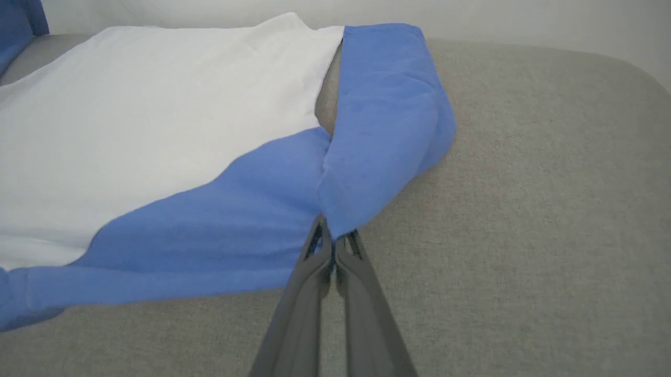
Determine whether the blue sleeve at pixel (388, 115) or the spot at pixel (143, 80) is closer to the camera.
The blue sleeve at pixel (388, 115)
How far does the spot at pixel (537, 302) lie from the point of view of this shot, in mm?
About 178 millimeters
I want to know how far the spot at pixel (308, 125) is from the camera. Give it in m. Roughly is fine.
About 0.24 meters
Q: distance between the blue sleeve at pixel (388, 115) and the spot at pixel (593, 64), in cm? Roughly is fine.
About 31 centimeters
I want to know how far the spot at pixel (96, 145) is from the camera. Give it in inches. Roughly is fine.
About 10 inches
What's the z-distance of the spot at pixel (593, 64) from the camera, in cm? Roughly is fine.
About 31 centimeters
